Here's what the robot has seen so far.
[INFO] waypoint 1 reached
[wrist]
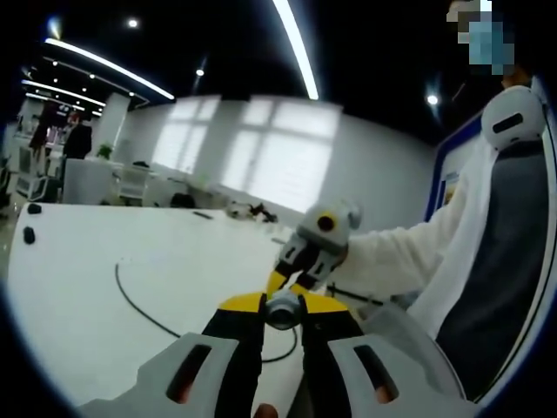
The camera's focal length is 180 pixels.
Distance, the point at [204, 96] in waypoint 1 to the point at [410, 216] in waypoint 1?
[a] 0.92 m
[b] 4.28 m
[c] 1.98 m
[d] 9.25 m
b
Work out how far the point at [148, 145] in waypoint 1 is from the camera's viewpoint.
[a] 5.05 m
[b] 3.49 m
b
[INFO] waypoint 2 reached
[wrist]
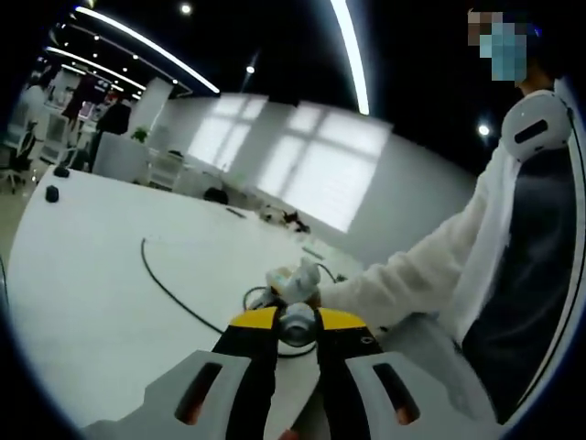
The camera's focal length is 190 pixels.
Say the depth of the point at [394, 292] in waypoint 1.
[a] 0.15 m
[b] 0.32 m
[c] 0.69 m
b
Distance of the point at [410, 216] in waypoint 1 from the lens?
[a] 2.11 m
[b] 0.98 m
a
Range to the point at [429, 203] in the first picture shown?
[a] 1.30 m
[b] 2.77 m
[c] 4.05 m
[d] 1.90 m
d
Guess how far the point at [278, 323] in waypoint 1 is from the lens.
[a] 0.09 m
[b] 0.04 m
a
